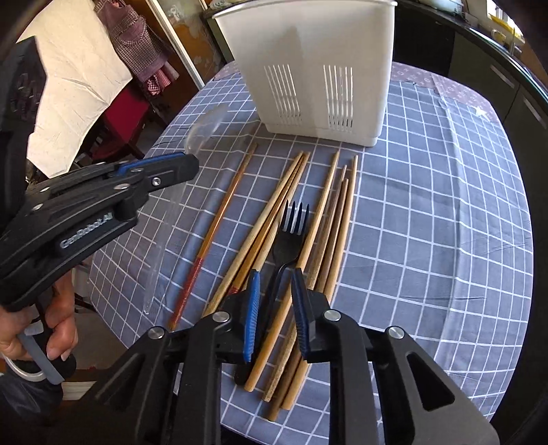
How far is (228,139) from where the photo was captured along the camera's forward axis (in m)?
0.258

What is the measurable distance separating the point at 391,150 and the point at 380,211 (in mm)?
77

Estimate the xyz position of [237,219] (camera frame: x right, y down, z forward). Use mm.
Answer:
(-34, -6, 204)

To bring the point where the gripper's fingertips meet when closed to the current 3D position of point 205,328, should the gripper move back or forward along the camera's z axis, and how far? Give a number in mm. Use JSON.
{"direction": "back", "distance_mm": 60}

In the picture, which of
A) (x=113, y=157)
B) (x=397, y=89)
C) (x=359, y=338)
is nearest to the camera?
(x=359, y=338)

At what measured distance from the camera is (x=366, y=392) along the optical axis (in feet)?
0.139

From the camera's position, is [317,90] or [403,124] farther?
[403,124]

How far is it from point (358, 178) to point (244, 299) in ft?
0.519

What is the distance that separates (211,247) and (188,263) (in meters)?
0.030

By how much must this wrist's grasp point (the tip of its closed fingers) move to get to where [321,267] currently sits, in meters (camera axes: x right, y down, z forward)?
(0.038, -0.003, 0.036)

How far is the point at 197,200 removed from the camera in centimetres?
22.9

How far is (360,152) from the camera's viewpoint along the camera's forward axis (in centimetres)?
20.0

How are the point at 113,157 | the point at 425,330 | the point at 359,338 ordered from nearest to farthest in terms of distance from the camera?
the point at 359,338 → the point at 425,330 → the point at 113,157

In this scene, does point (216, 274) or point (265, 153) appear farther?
point (265, 153)

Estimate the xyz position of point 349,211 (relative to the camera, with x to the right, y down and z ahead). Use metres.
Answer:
(0.067, -0.013, 0.175)

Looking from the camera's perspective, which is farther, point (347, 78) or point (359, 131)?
point (359, 131)

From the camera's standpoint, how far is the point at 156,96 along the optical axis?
3.547ft

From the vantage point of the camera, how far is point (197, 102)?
0.329 meters

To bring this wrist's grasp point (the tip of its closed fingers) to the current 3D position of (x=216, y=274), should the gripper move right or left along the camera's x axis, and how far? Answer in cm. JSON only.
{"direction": "left", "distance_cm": 5.3}

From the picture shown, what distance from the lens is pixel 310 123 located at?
200 mm

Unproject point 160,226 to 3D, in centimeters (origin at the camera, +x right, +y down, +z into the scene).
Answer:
(-13.5, 0.0, 23.0)

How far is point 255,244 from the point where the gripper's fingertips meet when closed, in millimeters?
62

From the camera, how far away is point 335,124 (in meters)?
0.188

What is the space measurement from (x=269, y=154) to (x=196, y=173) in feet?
0.362

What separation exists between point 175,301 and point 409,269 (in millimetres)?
219

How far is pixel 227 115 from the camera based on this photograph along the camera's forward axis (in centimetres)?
28.1

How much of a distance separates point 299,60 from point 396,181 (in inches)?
5.59
